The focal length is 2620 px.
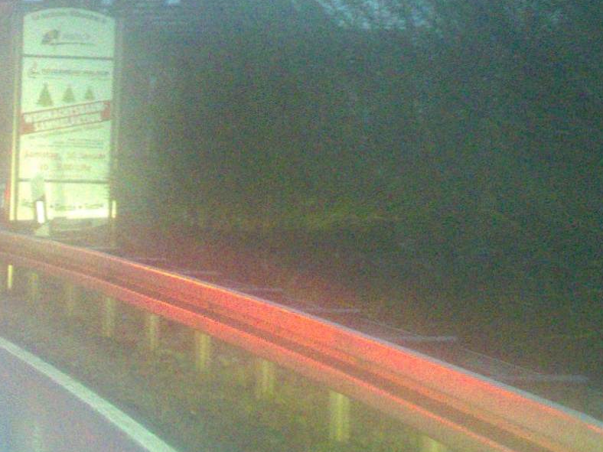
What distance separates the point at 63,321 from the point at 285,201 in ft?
7.67

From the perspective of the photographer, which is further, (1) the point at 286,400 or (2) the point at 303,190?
(2) the point at 303,190

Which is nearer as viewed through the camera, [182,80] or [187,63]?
[182,80]

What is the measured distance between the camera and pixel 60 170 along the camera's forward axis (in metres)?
27.7

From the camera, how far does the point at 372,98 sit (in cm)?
2302

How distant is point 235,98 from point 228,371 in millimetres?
6099

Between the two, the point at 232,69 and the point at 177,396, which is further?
the point at 232,69

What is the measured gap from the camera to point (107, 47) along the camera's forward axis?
1094 inches

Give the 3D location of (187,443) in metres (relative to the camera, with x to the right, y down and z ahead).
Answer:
(-0.59, 1.12, 13.59)

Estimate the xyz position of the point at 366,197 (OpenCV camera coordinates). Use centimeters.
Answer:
(57, -24, 2297)

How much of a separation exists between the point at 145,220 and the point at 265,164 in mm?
4163

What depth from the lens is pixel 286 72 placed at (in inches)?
912

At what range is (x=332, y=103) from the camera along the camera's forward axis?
890 inches

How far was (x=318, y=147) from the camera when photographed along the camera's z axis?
23.6m

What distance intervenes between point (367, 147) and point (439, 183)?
0.71 meters

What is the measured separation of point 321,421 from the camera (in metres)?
14.7

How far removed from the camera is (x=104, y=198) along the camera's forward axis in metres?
27.8

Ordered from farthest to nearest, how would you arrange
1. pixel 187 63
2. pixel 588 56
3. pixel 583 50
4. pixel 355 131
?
pixel 187 63 > pixel 355 131 > pixel 583 50 > pixel 588 56

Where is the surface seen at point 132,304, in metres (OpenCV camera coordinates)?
(-1.48, 0.68, 22.97)

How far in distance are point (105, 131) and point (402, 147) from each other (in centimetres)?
602

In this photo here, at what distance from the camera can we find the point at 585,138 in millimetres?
14743

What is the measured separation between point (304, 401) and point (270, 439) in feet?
4.69

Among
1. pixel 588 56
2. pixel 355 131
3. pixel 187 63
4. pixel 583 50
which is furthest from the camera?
pixel 187 63
